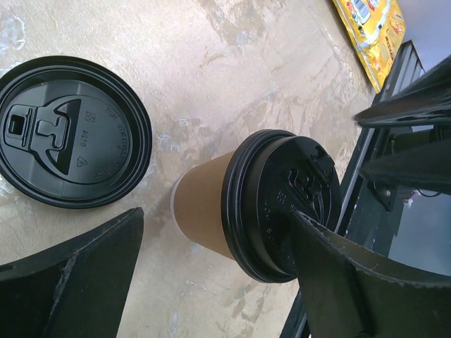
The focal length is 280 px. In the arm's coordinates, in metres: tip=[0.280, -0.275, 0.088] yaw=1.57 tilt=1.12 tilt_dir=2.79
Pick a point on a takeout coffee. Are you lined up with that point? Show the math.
Takeout coffee: at (204, 208)
Where the gripper would land, going straight down: (214, 216)
Gap right in the picture ≈ 0.000 m
Gap up in the picture ≈ 0.005 m
Picture right, in the arm's axes = (cos(yaw), sin(yaw)) = (cos(1.57), sin(1.57)) = (0.001, 1.000)
Picture up, in the arm's axes = (-sin(yaw), cos(yaw)) = (-1.000, 0.001)
Move = gap right · picture right + gap up · picture up = 0.000 · (0.001, 1.000) + 0.005 · (-1.000, 0.001) = (-0.005, 0.000) m
New position = tip + move = (0.280, -0.275) + (-0.005, 0.000) = (0.275, -0.275) m
Distance to move = √((-0.005)² + 0.000²) = 0.005 m
Lined up (within 0.02 m)? 0.005 < 0.02, so yes
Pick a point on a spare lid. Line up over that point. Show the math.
Spare lid: at (70, 130)
Where the gripper would land, going straight down: (214, 216)
Gap right in the picture ≈ -0.066 m
Gap up in the picture ≈ 0.053 m
Picture right, in the arm's axes = (cos(yaw), sin(yaw)) = (cos(1.57), sin(1.57)) = (0.001, 1.000)
Picture up, in the arm's axes = (-sin(yaw), cos(yaw)) = (-1.000, 0.001)
Move = gap right · picture right + gap up · picture up = -0.066 · (0.001, 1.000) + 0.053 · (-1.000, 0.001) = (-0.053, -0.066) m
New position = tip + move = (0.280, -0.275) + (-0.053, -0.066) = (0.227, -0.341) m
Distance to move = √((-0.053)² + (-0.066)²) = 0.085 m
Lined up before moving (within 0.02 m)? 0.085 ≥ 0.02, so no
